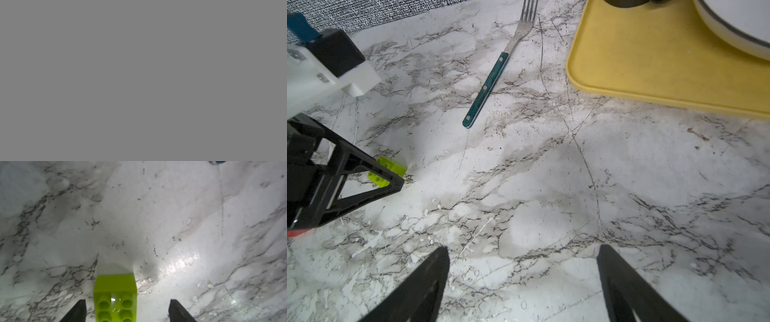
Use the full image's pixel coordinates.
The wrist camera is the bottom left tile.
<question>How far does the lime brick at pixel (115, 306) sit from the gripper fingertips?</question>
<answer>0.6 inches.</answer>
